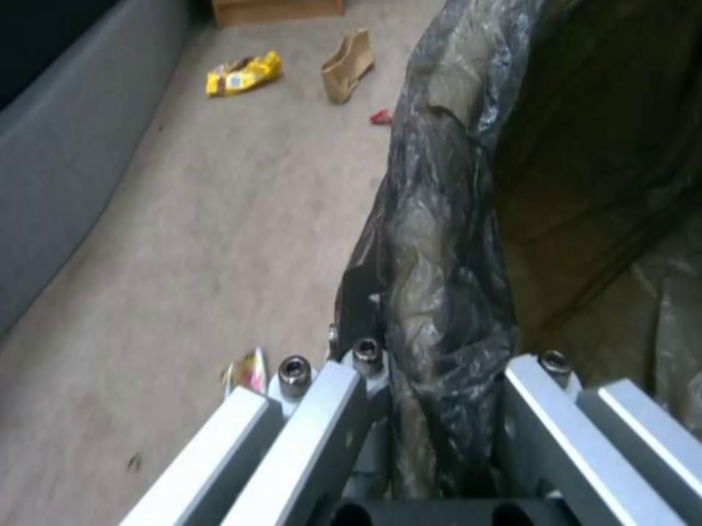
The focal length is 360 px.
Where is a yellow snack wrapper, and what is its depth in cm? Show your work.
Position in the image: (232, 77)
Edge pixels: (206, 84), (282, 65)
Apparent span = sqrt((282 - 206)^2 + (84 - 65)^2) = 78 px
Real span ≈ 18.8 cm
Distance = focal length * real span / apparent span = 360 * 18.8 / 78 = 86.8 cm
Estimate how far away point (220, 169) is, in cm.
71.6
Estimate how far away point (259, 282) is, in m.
0.56
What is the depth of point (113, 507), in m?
0.40
